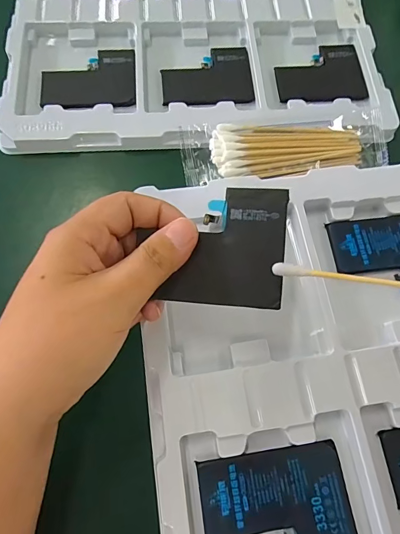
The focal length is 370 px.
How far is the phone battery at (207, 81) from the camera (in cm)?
31.8
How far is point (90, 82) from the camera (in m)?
0.306
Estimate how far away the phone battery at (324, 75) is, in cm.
32.6
